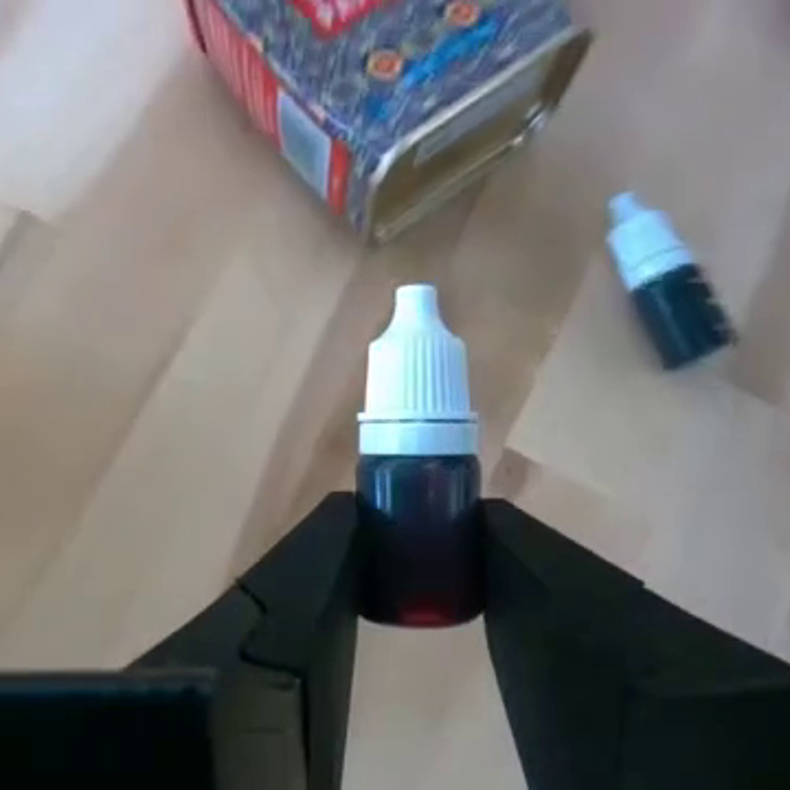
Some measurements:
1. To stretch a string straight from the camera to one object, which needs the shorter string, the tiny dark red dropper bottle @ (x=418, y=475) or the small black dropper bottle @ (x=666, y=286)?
The tiny dark red dropper bottle.
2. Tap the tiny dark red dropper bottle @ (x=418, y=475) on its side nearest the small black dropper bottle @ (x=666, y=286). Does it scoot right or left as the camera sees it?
Left.
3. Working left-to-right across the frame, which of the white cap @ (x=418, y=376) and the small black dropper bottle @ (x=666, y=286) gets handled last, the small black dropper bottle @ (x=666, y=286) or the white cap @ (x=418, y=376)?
The small black dropper bottle.
